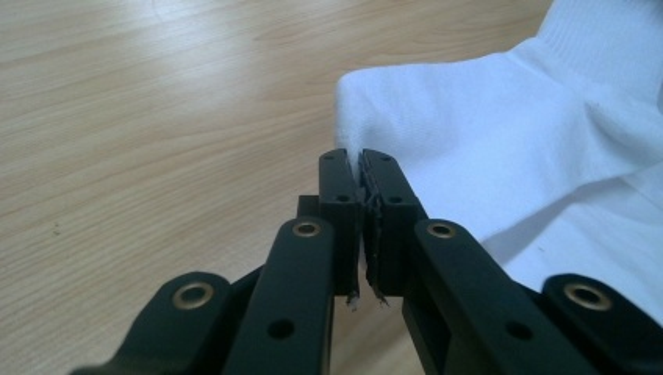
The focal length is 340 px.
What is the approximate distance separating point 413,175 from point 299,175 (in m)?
0.06

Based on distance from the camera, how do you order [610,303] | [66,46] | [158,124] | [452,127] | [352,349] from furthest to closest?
1. [66,46]
2. [158,124]
3. [452,127]
4. [352,349]
5. [610,303]

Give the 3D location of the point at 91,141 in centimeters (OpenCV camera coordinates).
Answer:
(-12.4, -2.4, 17.4)

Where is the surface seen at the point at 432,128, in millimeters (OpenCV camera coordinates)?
(45, -26, 152)

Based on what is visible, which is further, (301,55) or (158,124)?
(301,55)

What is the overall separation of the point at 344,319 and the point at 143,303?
81 mm

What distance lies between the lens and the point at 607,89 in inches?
7.34

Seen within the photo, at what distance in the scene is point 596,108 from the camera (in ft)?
0.58

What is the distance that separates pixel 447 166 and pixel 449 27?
6.40 inches

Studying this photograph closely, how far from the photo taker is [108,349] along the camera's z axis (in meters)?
0.12

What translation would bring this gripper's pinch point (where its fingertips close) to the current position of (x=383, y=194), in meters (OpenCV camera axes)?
(0.003, 0.000, -0.025)

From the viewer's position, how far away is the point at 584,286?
2.43 inches

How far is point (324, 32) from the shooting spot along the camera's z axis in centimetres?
24.4

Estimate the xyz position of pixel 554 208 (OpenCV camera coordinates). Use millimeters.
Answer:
(112, 10, 170)

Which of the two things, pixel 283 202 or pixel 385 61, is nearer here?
pixel 283 202

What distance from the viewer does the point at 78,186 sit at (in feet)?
0.52

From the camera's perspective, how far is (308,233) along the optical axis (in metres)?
0.08

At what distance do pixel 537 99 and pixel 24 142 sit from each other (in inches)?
10.42

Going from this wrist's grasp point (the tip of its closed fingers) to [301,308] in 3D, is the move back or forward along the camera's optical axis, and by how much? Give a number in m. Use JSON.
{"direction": "back", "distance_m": 0.055}

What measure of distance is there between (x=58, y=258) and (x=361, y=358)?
0.433 ft

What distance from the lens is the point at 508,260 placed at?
158 mm

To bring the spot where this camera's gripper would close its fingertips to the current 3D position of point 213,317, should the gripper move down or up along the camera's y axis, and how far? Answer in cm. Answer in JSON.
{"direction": "down", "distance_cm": 2.0}

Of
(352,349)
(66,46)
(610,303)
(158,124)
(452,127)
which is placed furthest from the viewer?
(66,46)

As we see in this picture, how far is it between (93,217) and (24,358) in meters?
0.06

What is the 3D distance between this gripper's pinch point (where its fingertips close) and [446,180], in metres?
0.06

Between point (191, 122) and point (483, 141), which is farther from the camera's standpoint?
point (191, 122)

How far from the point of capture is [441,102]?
157mm
